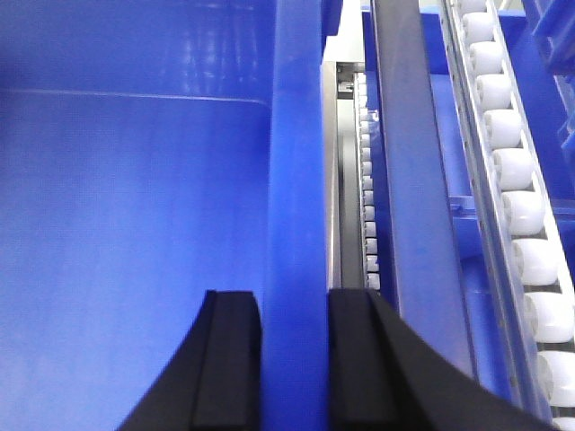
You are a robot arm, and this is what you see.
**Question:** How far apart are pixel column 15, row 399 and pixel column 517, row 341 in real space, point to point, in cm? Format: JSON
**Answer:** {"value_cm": 29.1}

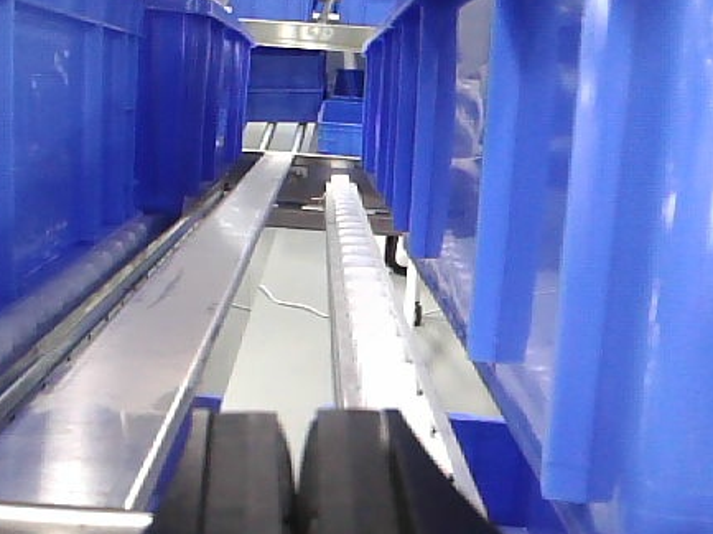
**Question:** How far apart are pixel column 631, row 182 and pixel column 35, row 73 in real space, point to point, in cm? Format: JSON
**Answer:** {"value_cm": 28.1}

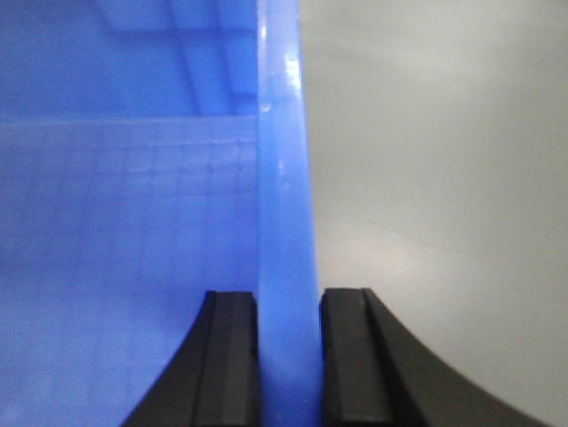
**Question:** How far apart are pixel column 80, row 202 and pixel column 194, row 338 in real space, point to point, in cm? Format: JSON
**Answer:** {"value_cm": 24.2}

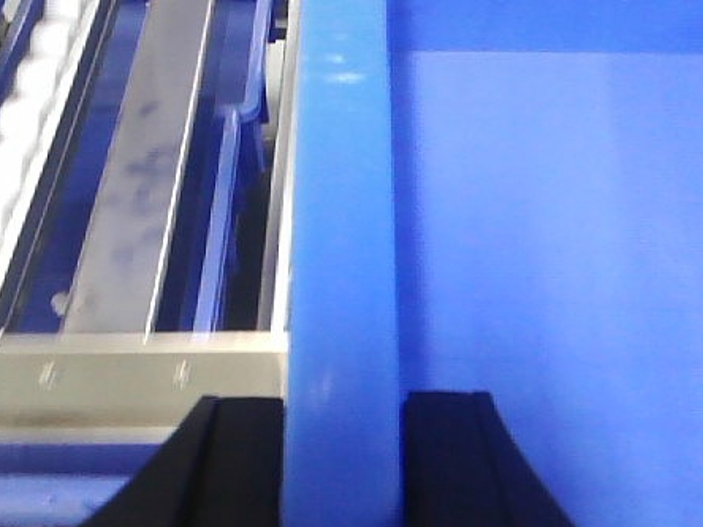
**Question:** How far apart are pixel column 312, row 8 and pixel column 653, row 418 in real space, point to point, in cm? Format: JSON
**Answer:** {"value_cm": 19.7}

